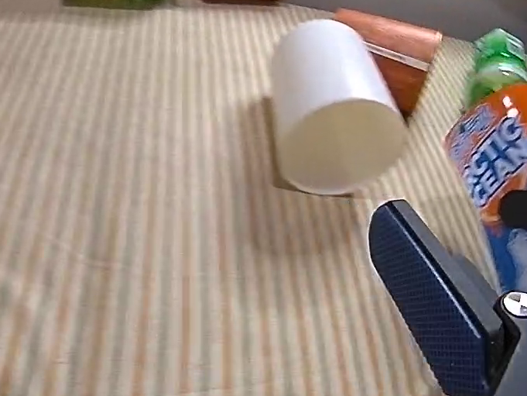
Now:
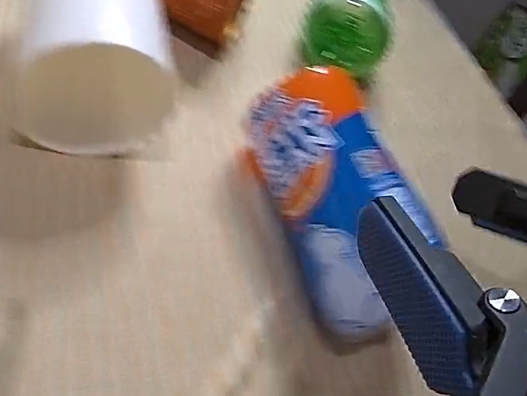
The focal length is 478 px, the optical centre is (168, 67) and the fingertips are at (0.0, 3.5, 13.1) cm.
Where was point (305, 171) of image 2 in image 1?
[507, 180]
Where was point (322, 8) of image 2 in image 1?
[478, 83]
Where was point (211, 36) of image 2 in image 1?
[404, 104]
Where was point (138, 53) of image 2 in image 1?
[385, 108]
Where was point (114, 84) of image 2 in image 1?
[362, 135]
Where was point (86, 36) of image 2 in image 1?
[349, 94]
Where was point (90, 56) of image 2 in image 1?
[353, 111]
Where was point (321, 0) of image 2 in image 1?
[476, 76]
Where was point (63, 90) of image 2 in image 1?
[326, 138]
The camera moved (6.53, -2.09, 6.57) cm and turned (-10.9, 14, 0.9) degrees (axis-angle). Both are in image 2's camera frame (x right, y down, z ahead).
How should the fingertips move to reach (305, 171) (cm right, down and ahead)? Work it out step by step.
Same point in image 1: (507, 180)
Lens distortion: too large to triangulate
Depth by eye ≈ 20.7 cm
Right of the camera ≈ 6.2 cm
Down from the camera ≈ 4.7 cm
From the fingertips = (right, down, depth) − fingertips = (6.2, 4.7, 20.7) − (0.0, 3.5, 13.1) = (6.2, 1.2, 7.6) cm
Between the fingers? no
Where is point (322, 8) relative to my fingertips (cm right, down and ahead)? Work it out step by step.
Same point in image 1: (478, 83)
Lens distortion: too large to triangulate
Depth by eye ≈ 31.3 cm
Right of the camera ≈ 10.5 cm
Down from the camera ≈ -4.0 cm
From the fingertips = (right, down, depth) − fingertips = (10.5, -4.0, 31.3) − (0.0, 3.5, 13.1) = (10.5, -7.5, 18.2) cm
Between the fingers? no
